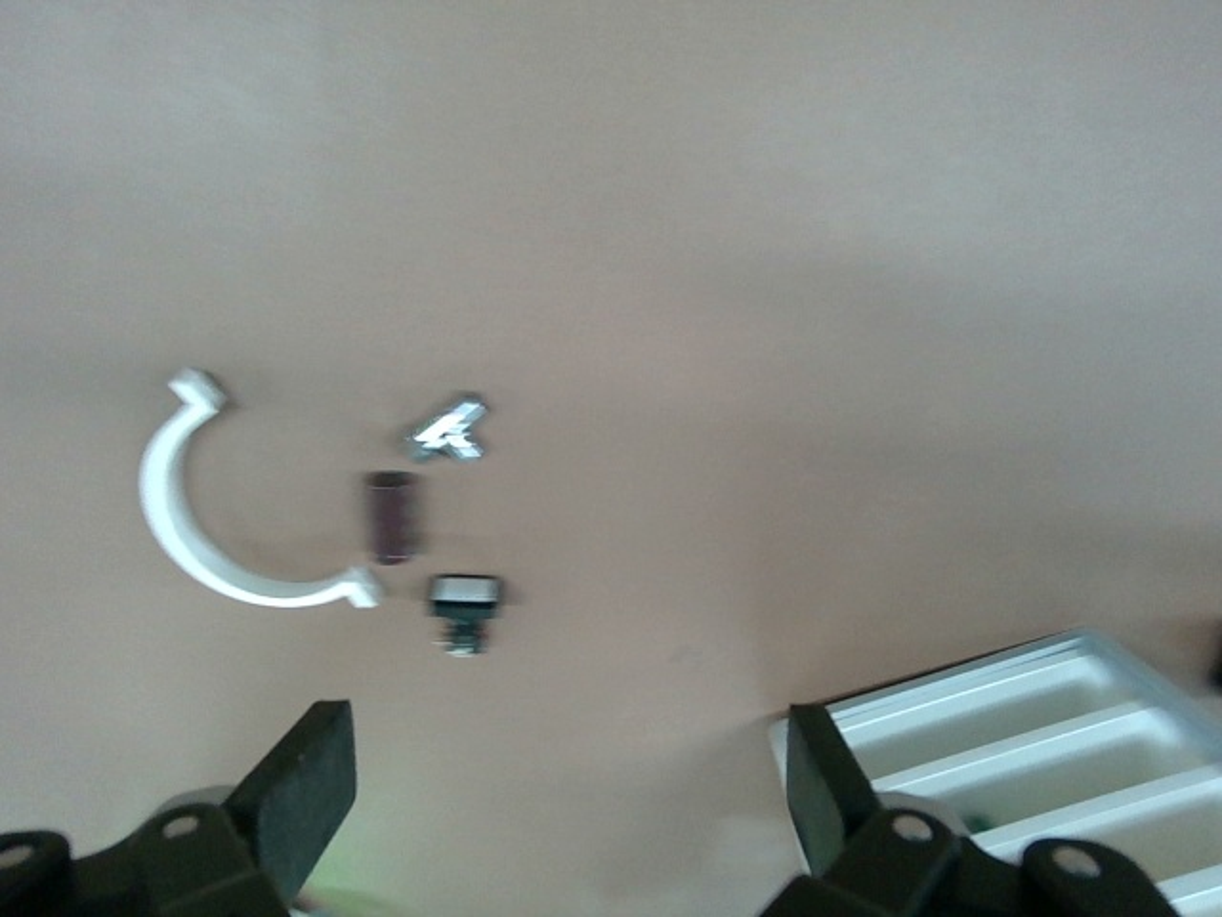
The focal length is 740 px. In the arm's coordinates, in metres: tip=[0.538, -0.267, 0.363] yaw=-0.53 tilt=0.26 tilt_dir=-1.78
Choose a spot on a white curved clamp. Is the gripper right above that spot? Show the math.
White curved clamp: pixel (163, 495)
Going straight down, the gripper lands at: (554, 382)
Gap right in the picture ≈ -0.267 m
Gap up in the picture ≈ -0.065 m
Picture right, in the arm's axes = (cos(yaw), sin(yaw)) = (cos(-0.53), sin(-0.53)) = (0.863, -0.506)
Picture up, in the arm's axes = (-sin(yaw), cos(yaw)) = (0.506, 0.863)
Move = gap right × picture right + gap up × picture up = -0.267 × (0.863, -0.506) + (-0.065) × (0.506, 0.863) = (-0.263, 0.079) m
New position = tip + move = (0.538, -0.267) + (-0.263, 0.079) = (0.275, -0.188) m
Distance to move = √((-0.263)² + 0.079²) = 0.275 m
Lined up (within 0.02 m)? 0.275 ≥ 0.02, so no
